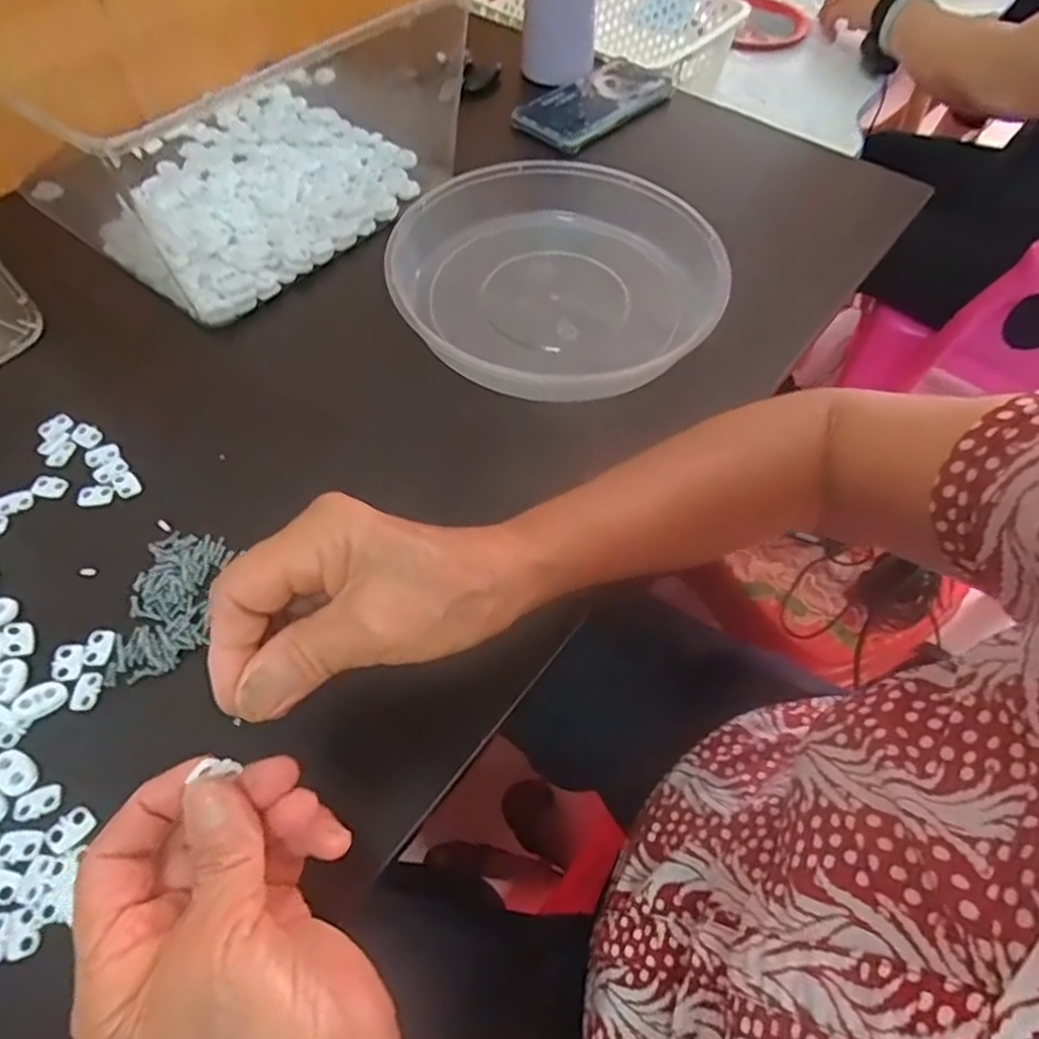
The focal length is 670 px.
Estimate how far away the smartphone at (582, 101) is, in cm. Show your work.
Edge pixels: (533, 137), (662, 74)
True size parallel to the image plane ≈ 13.8 cm
Size in pixels = √((662 − 533)² + (137 − 74)²) = 144 px
Distance = focal length × true size / size in pixels = 670 × 13.8 / 144 = 64.2 cm
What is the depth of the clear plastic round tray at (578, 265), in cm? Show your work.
Edge pixels: (384, 281), (730, 281)
True size parallel to the image plane ≈ 24.6 cm
Size in pixels = 730 − 384 = 346 px
Distance = focal length × true size / size in pixels = 670 × 24.6 / 346 = 47.6 cm
